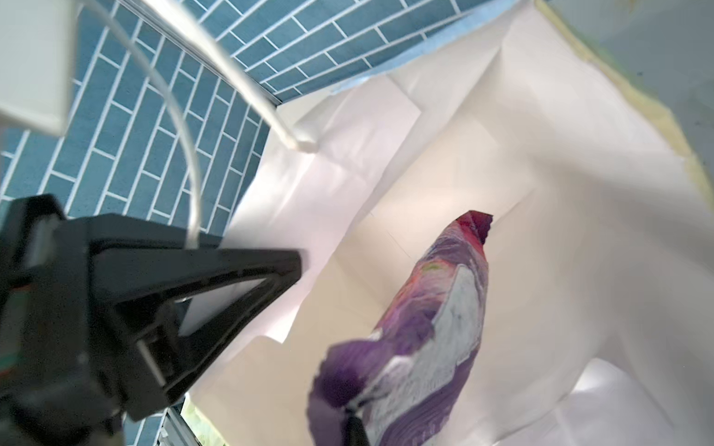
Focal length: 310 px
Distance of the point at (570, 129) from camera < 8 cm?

No.

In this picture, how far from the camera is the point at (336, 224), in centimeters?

14.6 cm.

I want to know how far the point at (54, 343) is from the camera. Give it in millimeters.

74 mm.

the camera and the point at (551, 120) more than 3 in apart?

Yes.

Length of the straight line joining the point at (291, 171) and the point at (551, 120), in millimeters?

112 mm.

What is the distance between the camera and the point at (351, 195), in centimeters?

13.8 cm.

